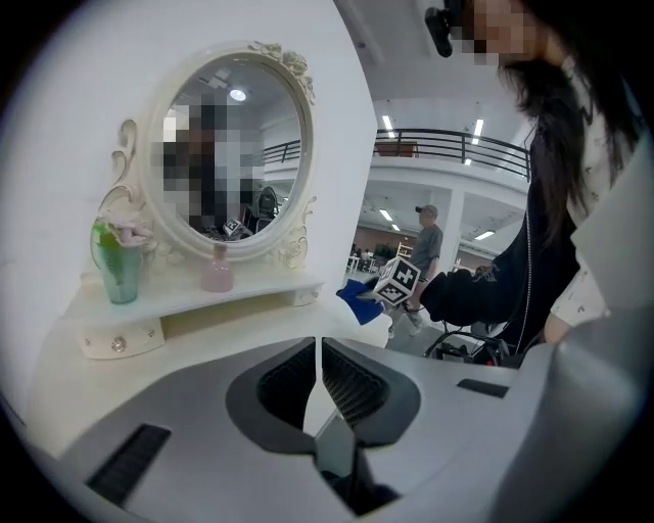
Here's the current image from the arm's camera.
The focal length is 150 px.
<question>which is nearer, the surface at (361, 308) or the raised shelf seen at (186, 296)
Answer in a sentence.</question>
<answer>Of the raised shelf seen at (186, 296) and the surface at (361, 308), the one nearer the lens is the raised shelf seen at (186, 296).</answer>
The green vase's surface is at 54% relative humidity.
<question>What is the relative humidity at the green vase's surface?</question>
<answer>54%</answer>
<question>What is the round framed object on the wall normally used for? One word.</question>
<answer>reflection</answer>
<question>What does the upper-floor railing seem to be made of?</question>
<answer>dark metal</answer>
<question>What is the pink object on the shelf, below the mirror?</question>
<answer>a small pink bottle or vase</answer>
